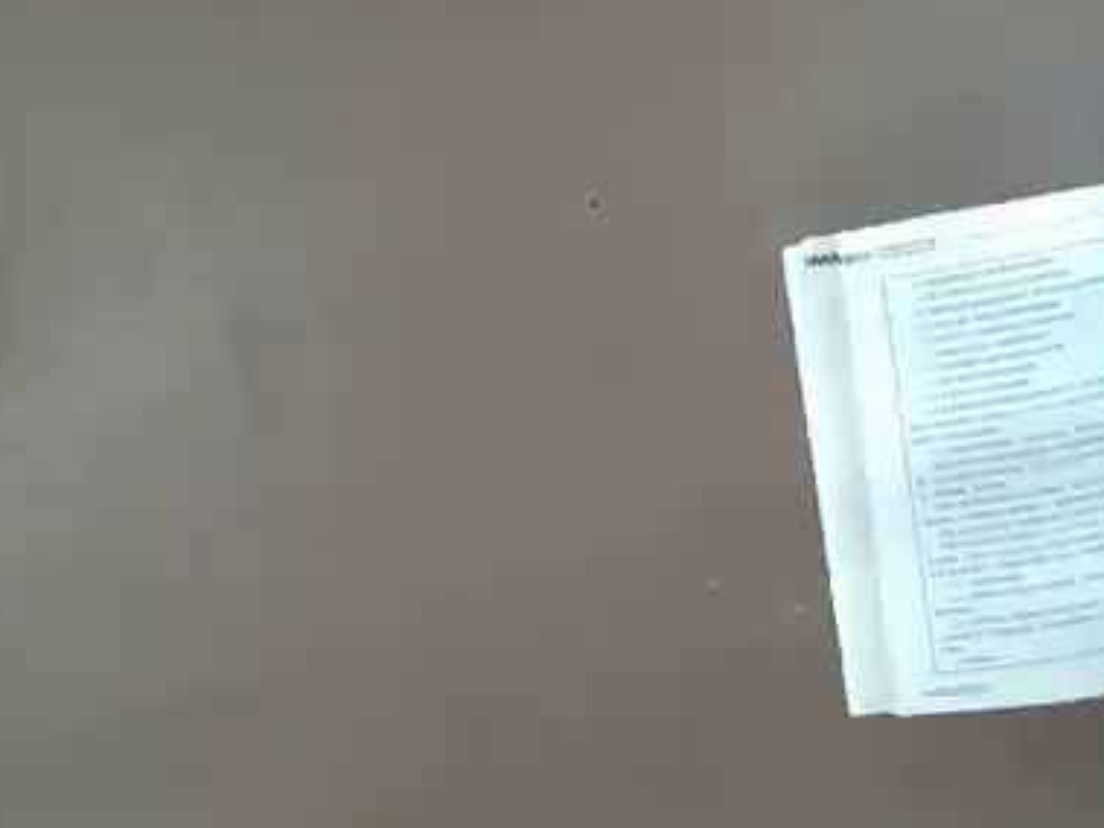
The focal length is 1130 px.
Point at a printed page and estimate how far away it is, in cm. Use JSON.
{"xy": [971, 339], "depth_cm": 51.3}
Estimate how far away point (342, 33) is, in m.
0.52
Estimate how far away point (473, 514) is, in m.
0.56
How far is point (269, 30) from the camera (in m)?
0.52
